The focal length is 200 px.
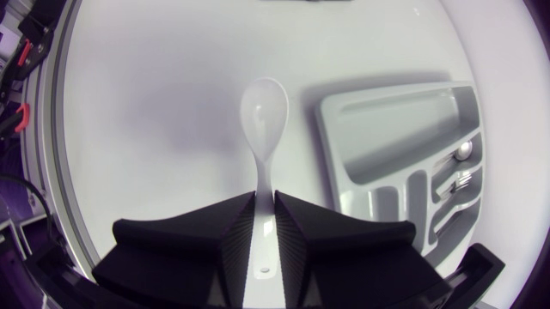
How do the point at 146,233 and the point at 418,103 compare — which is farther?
the point at 418,103

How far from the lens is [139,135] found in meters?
0.16

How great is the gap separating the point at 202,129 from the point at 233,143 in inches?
1.23

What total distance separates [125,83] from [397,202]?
0.30 metres

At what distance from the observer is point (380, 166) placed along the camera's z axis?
0.18 metres

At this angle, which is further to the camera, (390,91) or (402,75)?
(402,75)

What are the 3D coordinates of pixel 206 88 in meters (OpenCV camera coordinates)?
(-0.056, -0.052, 0.170)

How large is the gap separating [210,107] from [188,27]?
0.10 m

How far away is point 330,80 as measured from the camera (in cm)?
19.2

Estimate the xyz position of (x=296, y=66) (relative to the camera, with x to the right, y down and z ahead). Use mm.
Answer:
(30, -79, 186)

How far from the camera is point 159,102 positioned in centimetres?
16.2

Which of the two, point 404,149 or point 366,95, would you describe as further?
point 404,149

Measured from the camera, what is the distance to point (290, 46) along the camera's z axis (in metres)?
0.18

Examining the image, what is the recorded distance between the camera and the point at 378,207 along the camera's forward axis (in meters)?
0.19

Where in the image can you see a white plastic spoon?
(261, 116)

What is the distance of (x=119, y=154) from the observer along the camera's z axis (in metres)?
0.15

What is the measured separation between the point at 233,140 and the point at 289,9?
6.42 inches

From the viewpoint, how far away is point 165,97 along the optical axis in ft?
0.53
